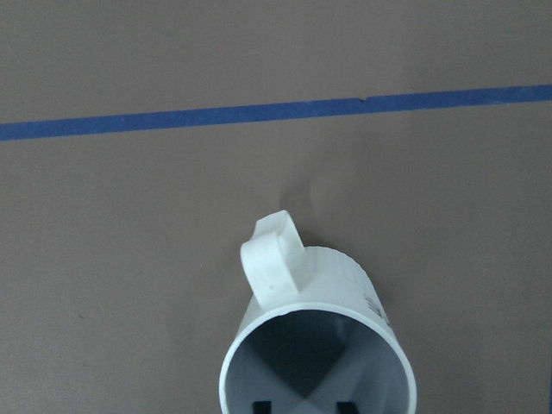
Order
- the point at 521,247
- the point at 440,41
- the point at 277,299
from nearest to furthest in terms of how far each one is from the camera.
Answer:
the point at 277,299 → the point at 440,41 → the point at 521,247

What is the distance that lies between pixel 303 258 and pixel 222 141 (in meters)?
0.09

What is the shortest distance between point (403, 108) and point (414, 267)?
103 mm

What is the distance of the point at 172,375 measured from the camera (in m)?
0.27

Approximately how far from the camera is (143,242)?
0.836ft

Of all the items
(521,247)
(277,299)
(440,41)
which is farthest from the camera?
(521,247)

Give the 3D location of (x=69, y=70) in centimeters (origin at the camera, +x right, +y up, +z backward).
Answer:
(-12.2, 8.2, -23.6)

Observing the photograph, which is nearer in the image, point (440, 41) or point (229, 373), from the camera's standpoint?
point (229, 373)

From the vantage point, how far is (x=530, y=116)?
252 mm

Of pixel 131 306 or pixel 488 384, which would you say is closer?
pixel 131 306

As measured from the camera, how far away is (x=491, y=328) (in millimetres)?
275

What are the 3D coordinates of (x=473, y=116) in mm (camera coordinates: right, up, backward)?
(123, 58, -251)

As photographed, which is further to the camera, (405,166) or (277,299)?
(405,166)

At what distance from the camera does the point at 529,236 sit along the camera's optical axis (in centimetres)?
26.5

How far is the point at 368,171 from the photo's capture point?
0.832 ft

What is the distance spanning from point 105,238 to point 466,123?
23.8 cm

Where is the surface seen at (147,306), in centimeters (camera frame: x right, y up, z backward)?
(-8.4, -6.3, -26.2)

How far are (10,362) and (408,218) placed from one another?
27.8cm

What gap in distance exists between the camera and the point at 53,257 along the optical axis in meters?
0.25

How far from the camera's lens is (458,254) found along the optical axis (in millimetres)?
265

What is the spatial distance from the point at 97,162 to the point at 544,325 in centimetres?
31.6

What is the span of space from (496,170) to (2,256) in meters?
0.32

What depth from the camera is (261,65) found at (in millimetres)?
240
